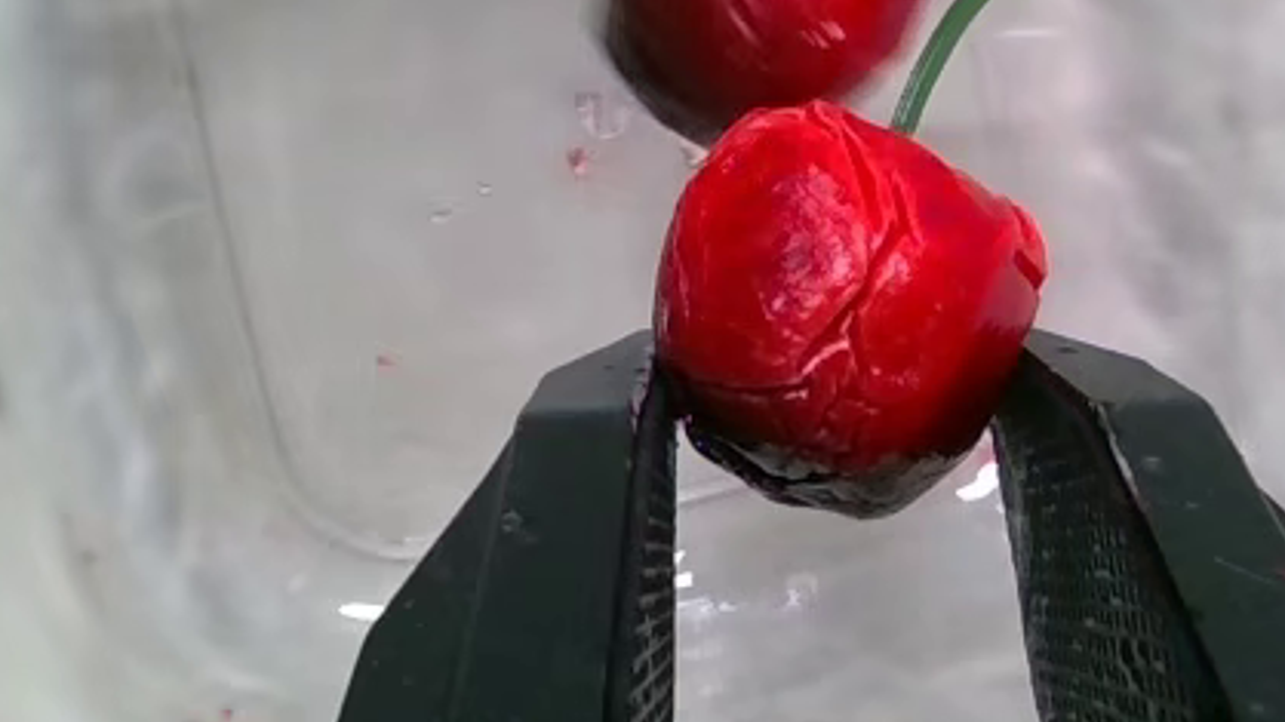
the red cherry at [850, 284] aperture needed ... 2.7cm.
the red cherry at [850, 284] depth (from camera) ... 8.3cm.
